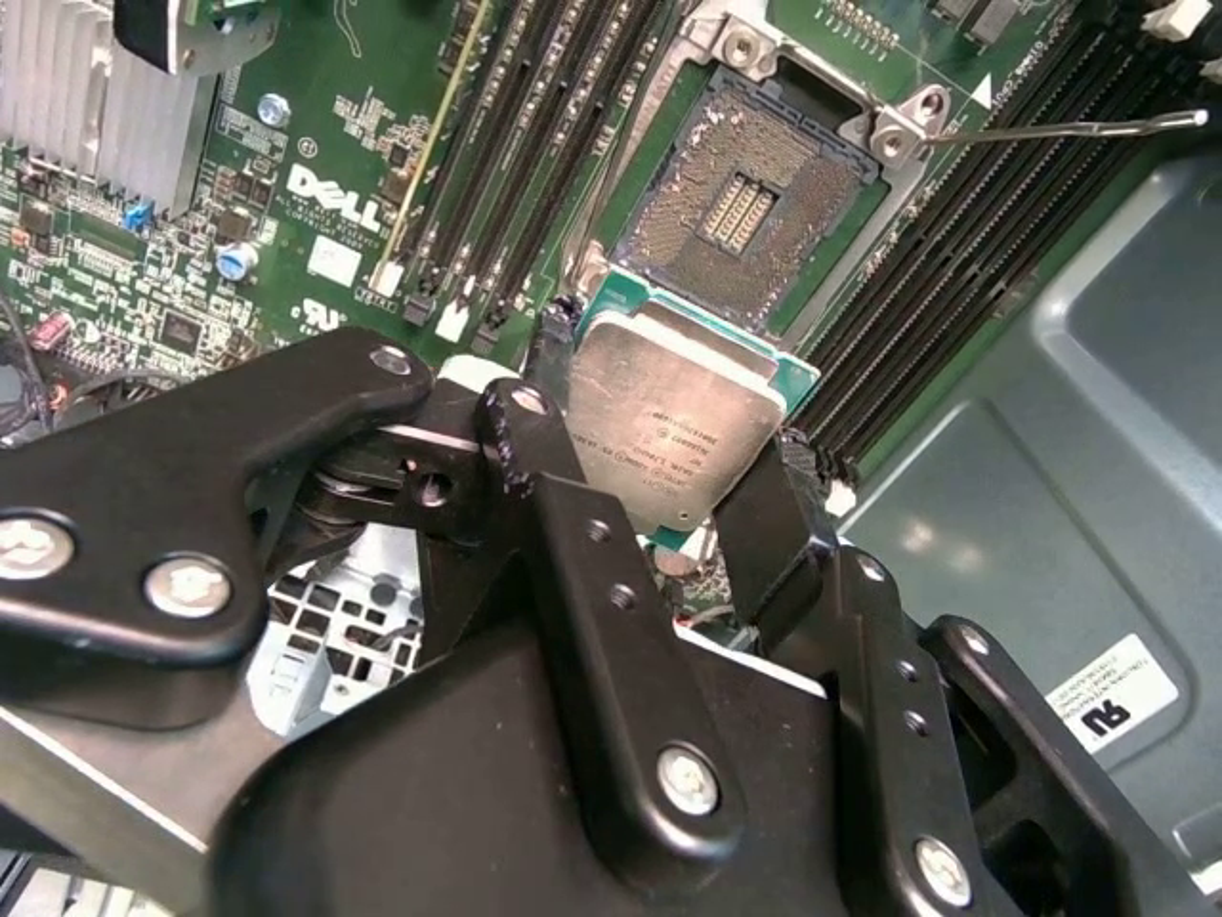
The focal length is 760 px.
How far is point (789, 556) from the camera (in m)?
0.13
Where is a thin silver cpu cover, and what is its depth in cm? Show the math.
Pixel: (676, 409)
Opposite edges: (572, 378), (748, 466)
Size in pixels = sqrt((748 - 572)^2 + (466 - 378)^2) = 197 px
Actual size ≈ 3.9 cm
Depth = focal length * actual size / size in pixels = 760 * 3.9 / 197 = 15.0 cm
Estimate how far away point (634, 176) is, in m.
0.20
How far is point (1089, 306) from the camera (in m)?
0.21
